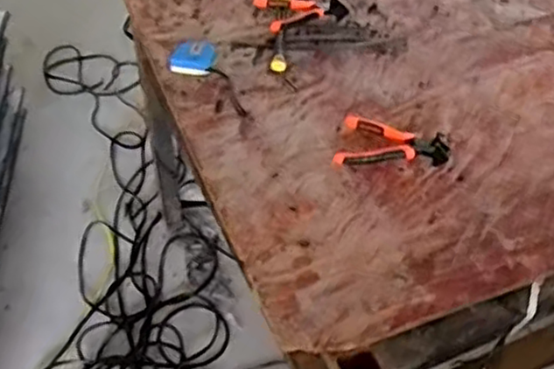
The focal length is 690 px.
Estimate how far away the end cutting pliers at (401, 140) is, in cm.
105.4
